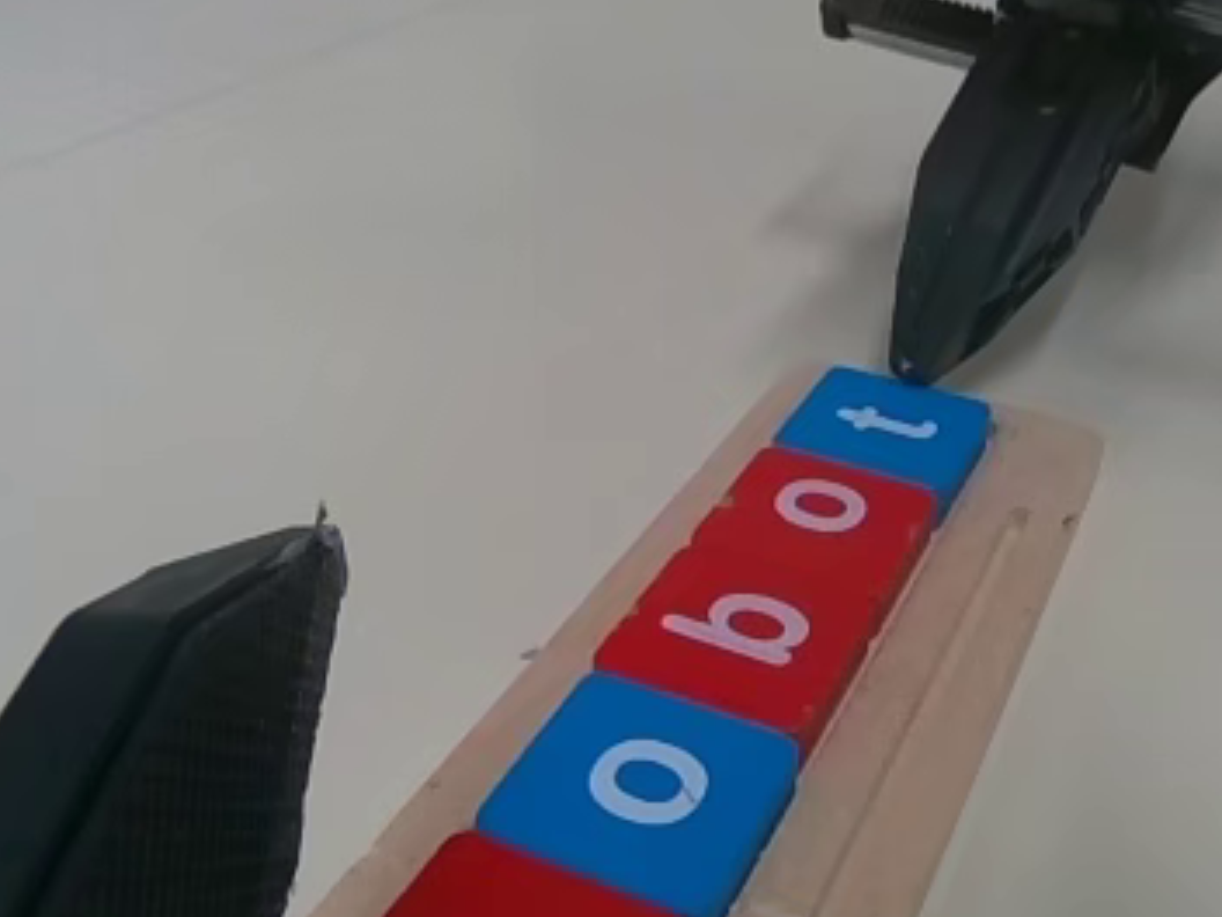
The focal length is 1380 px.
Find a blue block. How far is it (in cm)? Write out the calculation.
Location: (643, 790)
Edges: (538, 735), (761, 848)
Apparent size = √((761 - 538)² + (848 - 735)²) = 250 px
Real size ≈ 3.2 cm
Depth = focal length · real size / apparent size = 1380 · 3.2 / 250 = 17.7 cm
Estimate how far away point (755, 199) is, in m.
0.34
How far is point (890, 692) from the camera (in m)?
0.19
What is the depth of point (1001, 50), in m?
0.27
